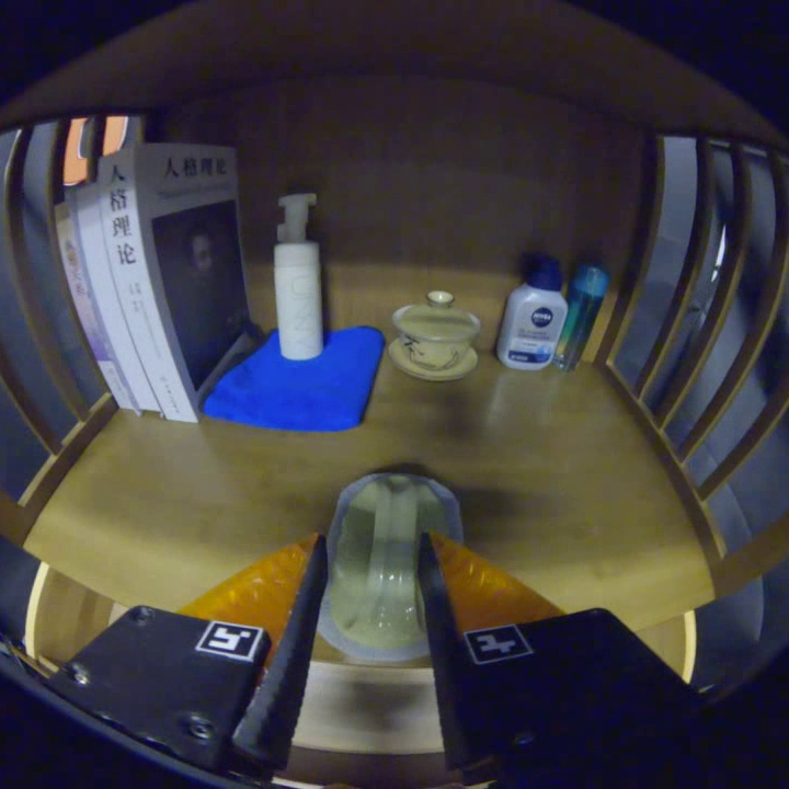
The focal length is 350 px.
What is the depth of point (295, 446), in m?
0.259
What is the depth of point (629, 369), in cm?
32.0
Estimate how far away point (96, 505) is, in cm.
18.7
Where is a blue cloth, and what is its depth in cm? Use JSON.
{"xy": [279, 392], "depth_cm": 28.3}
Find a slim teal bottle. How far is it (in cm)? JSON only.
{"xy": [591, 277], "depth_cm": 29.1}
